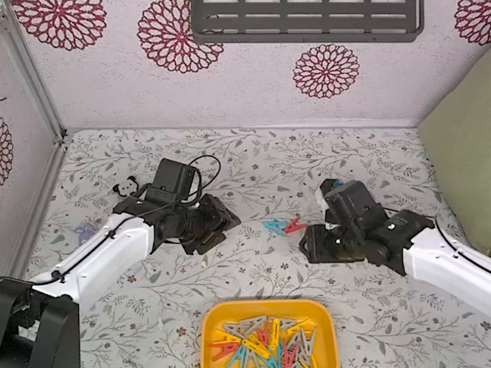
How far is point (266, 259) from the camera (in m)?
0.99
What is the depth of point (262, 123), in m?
1.27
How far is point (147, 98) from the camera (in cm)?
120.2
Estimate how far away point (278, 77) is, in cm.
116.0
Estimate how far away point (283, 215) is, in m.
1.08
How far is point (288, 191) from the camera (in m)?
1.11
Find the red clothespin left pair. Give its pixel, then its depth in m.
(226, 349), 0.847 m
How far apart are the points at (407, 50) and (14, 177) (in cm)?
100.5
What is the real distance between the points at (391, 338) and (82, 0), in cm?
96.4
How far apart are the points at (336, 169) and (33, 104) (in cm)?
80.5
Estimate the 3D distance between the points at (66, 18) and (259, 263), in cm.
70.6
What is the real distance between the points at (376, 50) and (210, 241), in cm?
65.8
